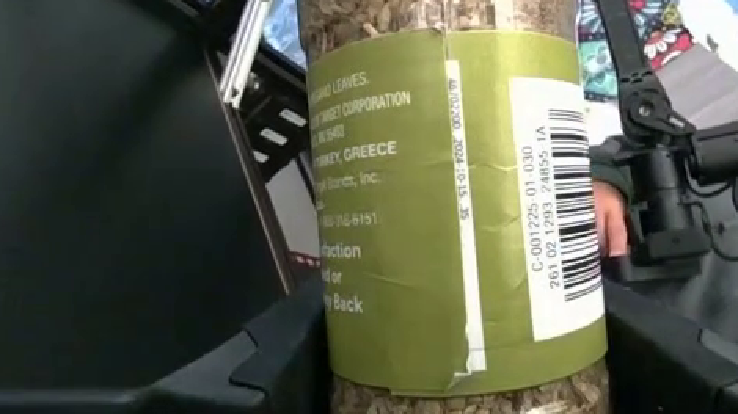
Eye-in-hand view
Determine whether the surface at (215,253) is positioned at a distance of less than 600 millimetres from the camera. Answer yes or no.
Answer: Yes.
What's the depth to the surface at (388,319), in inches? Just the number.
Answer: 3
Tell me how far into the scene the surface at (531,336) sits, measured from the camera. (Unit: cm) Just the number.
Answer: 7
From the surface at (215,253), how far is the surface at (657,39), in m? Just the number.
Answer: 2.12
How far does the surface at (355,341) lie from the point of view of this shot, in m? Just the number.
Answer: 0.07
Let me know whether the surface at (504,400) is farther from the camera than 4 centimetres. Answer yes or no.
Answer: Yes.
